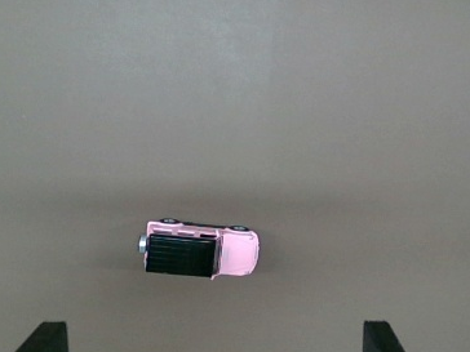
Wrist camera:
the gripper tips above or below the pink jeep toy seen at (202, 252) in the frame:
Below.
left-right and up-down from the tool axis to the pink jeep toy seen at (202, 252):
Left 4 cm and down 9 cm.
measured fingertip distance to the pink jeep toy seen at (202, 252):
37 cm.
